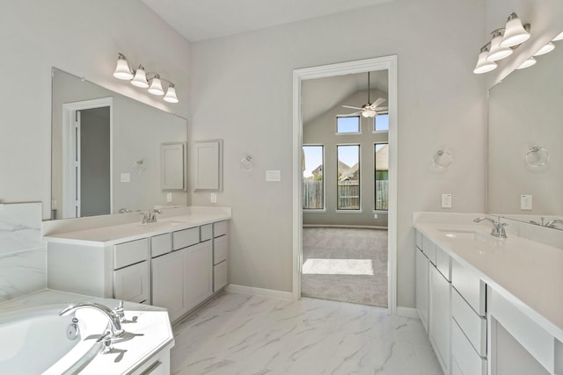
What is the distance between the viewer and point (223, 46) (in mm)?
3002

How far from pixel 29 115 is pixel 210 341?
80.4 inches

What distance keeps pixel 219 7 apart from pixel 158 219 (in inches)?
89.0

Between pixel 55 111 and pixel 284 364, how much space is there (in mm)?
2402

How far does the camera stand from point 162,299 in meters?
1.99

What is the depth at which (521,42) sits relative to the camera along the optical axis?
1.63 metres

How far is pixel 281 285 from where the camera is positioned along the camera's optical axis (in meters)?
2.78

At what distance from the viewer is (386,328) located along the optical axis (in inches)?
85.3

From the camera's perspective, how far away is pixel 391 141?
7.96ft

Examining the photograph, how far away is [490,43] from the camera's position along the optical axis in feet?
6.09

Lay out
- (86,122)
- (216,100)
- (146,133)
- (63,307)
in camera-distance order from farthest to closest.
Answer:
(216,100) → (146,133) → (86,122) → (63,307)

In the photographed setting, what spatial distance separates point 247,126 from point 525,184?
8.14 ft

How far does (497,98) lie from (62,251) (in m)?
3.44

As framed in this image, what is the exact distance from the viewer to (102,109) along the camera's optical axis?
2107 millimetres

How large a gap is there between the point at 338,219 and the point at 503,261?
6428 millimetres

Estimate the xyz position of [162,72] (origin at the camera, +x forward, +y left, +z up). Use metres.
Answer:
(2.75, 1.31, 1.27)

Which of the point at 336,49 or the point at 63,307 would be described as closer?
the point at 63,307

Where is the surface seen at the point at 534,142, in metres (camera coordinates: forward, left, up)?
(1.58, -1.60, 0.28)

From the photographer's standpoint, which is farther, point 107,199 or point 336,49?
point 336,49

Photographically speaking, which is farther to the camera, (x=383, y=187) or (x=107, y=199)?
(x=383, y=187)

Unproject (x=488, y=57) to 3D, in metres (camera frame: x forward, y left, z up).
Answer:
(1.85, -1.54, 0.97)

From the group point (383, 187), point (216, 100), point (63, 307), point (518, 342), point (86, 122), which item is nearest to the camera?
point (518, 342)

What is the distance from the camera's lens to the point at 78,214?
1917 mm
